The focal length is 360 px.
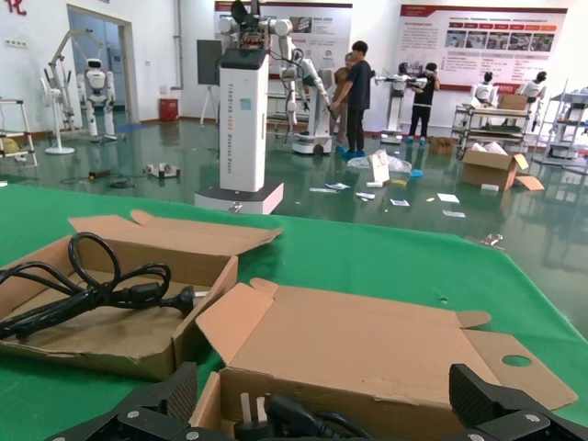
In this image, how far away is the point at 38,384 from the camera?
0.325 meters

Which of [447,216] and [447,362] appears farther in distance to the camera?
[447,216]

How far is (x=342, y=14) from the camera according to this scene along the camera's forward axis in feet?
20.415

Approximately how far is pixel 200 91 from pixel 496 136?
5.216 metres

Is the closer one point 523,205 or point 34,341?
point 34,341

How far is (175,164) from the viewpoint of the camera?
14.775 feet

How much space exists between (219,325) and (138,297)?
0.144m

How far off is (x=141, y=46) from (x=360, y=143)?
4260mm

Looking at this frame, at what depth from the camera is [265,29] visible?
2473mm

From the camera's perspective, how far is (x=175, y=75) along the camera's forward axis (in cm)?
705.0

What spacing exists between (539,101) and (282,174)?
179.29 inches

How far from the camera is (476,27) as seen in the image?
594.4 cm

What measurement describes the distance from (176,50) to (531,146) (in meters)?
6.623

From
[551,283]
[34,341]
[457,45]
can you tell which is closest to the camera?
[34,341]

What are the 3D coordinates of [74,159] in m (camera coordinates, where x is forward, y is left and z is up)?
(4.452, 2.759, 0.791)

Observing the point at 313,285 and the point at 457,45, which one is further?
the point at 457,45

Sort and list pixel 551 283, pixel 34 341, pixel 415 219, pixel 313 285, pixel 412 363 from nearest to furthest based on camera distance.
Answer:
pixel 412 363
pixel 34 341
pixel 313 285
pixel 551 283
pixel 415 219

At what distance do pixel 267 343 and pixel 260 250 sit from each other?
11.55 inches

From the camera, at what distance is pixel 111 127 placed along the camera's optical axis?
5.534 metres

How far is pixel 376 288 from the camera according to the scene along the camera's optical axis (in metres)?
0.528

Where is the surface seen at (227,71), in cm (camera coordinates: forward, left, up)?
(236.0, 45.1, 99.8)

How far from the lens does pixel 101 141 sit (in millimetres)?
5441

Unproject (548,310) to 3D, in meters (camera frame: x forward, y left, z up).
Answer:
(0.490, -0.347, -0.120)
